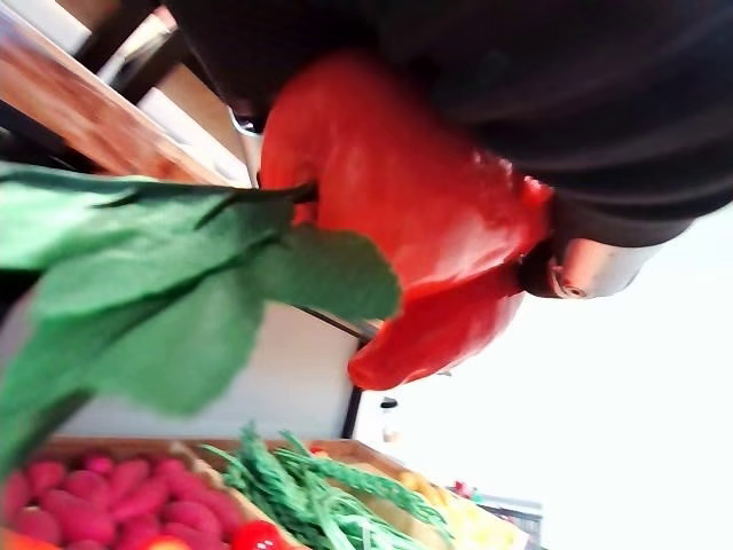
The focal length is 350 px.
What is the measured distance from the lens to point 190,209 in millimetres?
96

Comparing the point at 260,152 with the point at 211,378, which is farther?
the point at 260,152

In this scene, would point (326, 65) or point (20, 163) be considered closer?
point (326, 65)

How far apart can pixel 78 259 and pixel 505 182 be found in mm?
125

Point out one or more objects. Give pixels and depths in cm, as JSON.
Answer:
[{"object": "leaves", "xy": [173, 276], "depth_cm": 8.8}]

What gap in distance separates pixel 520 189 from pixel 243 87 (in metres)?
0.088

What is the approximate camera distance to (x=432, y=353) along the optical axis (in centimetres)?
16.2

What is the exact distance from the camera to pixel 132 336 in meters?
0.085

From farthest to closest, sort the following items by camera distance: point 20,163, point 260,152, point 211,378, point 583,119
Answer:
point 20,163 > point 260,152 > point 211,378 > point 583,119

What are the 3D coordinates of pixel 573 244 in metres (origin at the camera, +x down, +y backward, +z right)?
(-0.013, -0.112, 0.064)

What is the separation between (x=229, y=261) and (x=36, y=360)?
4.8 centimetres

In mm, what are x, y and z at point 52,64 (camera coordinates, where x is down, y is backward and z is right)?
(-176, -271, -259)

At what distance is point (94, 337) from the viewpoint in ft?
0.273

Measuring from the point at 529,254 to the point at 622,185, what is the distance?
9.7 cm

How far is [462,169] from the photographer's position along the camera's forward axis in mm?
109

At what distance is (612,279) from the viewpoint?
0.138 metres

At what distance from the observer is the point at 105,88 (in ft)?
0.986

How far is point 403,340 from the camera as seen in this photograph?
161 millimetres
